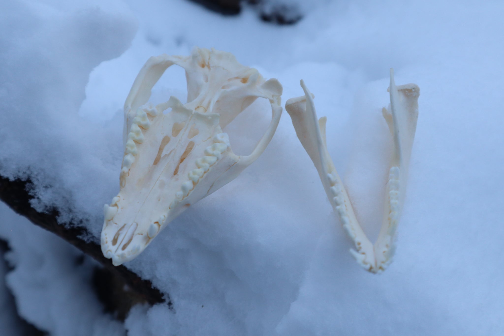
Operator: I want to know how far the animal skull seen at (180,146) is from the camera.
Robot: 21.9 centimetres
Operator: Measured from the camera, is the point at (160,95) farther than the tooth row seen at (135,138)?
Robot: Yes
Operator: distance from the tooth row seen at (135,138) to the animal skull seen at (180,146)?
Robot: 2.0 centimetres
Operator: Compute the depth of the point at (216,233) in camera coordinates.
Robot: 24.3 centimetres
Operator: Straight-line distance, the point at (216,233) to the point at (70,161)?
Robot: 8.6 centimetres
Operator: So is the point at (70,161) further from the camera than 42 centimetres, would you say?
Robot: No
